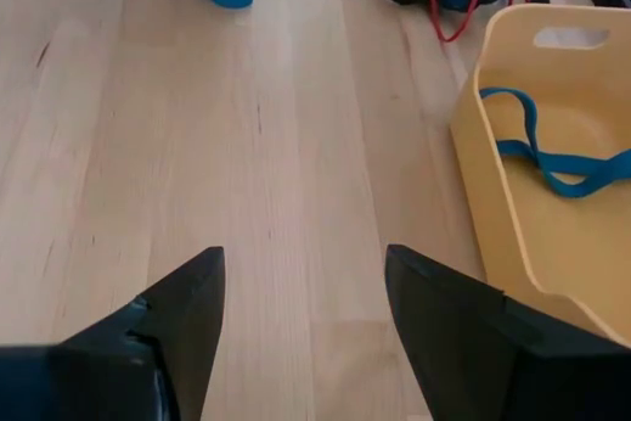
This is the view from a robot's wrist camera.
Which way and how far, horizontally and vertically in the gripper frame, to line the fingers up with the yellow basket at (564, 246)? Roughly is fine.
The gripper should go 18 centimeters to the right and 6 centimeters down.

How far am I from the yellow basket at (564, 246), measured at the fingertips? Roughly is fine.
Distance is 23 centimeters.

